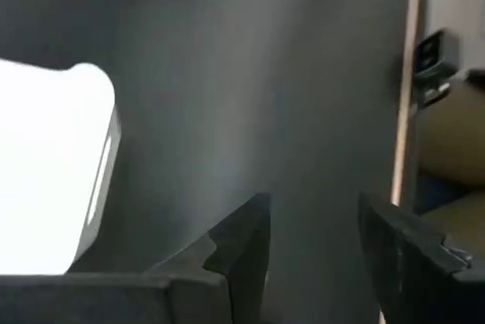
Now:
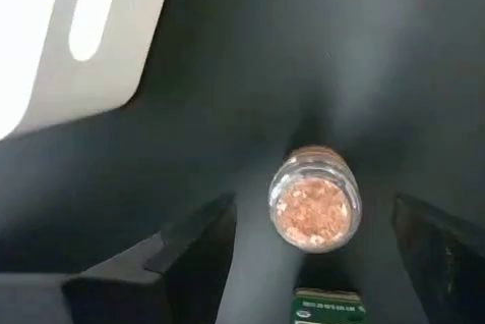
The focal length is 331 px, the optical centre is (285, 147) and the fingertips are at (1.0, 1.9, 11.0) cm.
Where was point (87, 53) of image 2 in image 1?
[91, 220]
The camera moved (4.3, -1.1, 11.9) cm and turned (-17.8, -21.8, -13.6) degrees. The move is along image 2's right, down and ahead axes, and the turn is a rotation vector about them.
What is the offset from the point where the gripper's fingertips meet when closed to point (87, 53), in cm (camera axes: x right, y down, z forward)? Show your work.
Same point in image 1: (91, 220)
Lens distortion: small
Without the rotation = (91, 220) rotated by (17.8, 21.8, 13.6) degrees = (237, 85)
Disparity in x = 237 - 87 = 150 px
Pixels from centre = 237 - 285 = -48 px
Depth = (focal length × move right - pixels from centre × move ahead) / disparity = (331 × 4.3 - (-48) × 11.9) / 150 = (1423.3 - (-571.2)) / 150 = 1994.5 / 150 = 13.3 cm
Right of the camera = (x - centre x) × depth / focal length = (87 - 285) × 13.3 / 331 = -8.0 cm
Down from the camera = (y - centre y) × depth / focal length = (53 - 147) × 13.3 / 331 = -3.8 cm
From the fingertips = (right, down, depth) - fingertips = (-8.0, -3.8, 13.3) - (1.0, 1.9, 11.0) = (-9.0, -5.7, 2.3) cm
Is that point where the fingertips would close? no
